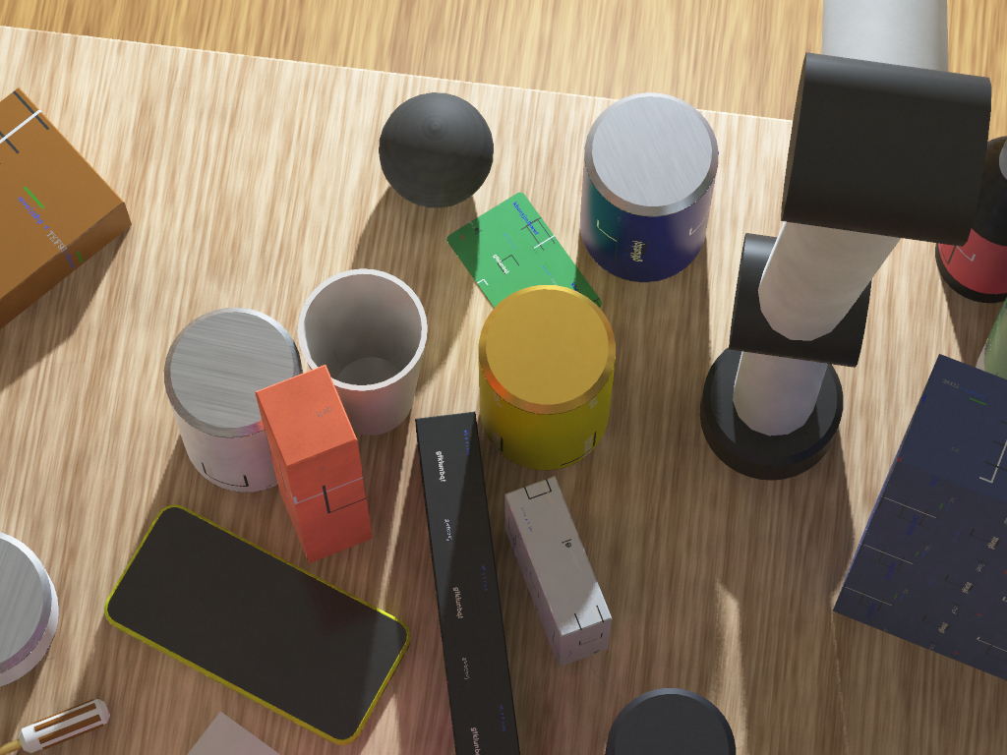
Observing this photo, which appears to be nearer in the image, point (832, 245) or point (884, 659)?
point (832, 245)

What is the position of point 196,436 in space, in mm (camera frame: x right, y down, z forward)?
(-166, 32, 1564)

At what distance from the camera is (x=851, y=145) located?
3.286 ft

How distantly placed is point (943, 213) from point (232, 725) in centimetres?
70.9

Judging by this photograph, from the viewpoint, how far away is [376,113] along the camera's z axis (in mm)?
1722

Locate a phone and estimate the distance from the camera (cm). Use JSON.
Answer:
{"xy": [258, 624], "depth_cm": 161.2}

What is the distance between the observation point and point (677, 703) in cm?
148.2

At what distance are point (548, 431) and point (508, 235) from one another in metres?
0.165

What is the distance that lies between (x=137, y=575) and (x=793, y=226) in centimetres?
56.6

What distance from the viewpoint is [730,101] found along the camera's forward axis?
2501mm

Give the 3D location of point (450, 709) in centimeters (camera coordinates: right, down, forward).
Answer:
(-2.8, 18.0, 156.9)

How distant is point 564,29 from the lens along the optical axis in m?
2.523

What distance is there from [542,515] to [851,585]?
171mm

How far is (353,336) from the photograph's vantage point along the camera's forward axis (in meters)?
1.639

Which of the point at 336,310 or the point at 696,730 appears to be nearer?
the point at 696,730

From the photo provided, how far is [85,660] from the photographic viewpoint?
1614mm

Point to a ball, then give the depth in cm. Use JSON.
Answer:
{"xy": [436, 149], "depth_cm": 164.5}

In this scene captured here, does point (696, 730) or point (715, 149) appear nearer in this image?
point (696, 730)

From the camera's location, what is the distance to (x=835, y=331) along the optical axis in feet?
4.773
